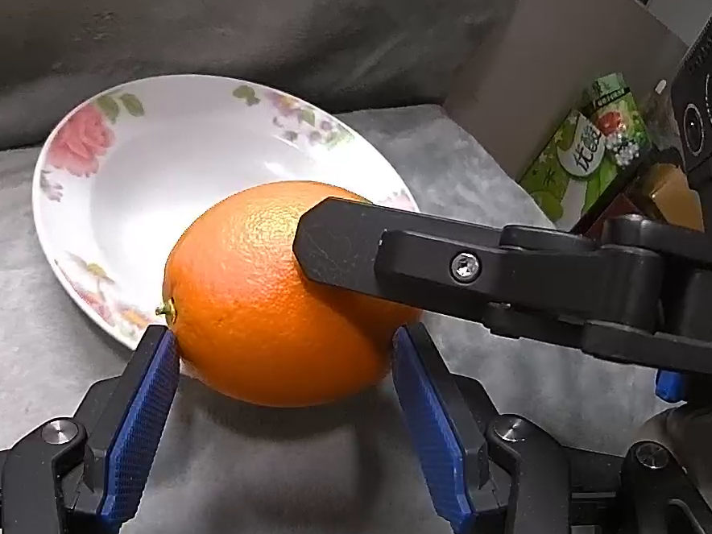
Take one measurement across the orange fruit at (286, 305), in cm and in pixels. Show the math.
Real size ≈ 6.0 cm
Edges: (235, 194), (331, 400)
Size in the image = √((331 - 235)² + (400 - 194)²) = 227 px
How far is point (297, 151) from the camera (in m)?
0.270
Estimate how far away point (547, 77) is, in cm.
52.5
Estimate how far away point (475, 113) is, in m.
0.500
